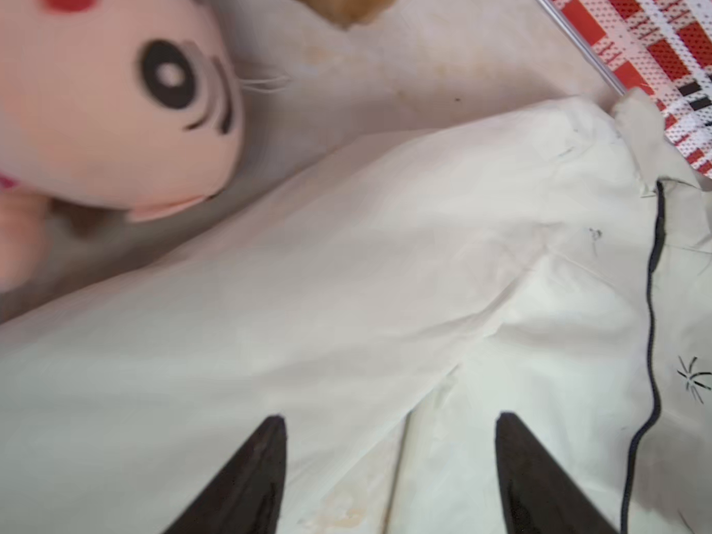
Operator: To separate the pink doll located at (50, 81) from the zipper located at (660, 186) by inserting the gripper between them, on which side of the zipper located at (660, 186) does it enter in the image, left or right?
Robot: left
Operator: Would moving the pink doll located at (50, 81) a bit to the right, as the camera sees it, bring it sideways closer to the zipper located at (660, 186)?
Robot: yes
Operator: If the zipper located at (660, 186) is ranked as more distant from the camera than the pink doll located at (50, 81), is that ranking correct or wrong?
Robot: correct
